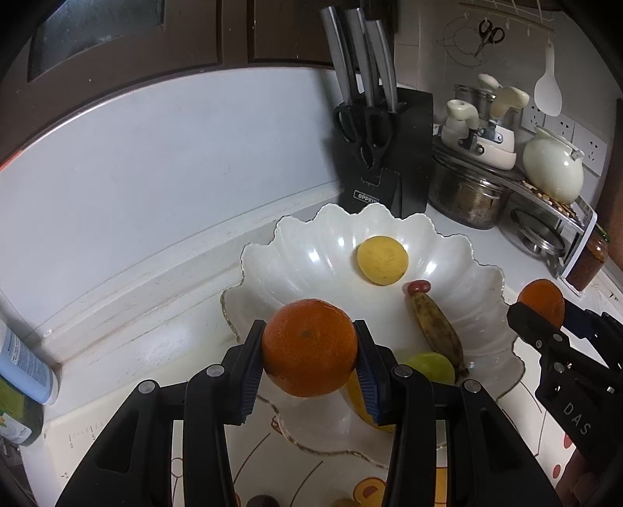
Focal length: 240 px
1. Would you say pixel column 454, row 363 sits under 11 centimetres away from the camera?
nope
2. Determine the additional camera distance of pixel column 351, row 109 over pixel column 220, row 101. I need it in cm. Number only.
3
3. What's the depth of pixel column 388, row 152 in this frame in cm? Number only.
26
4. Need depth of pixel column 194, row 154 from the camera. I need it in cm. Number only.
22
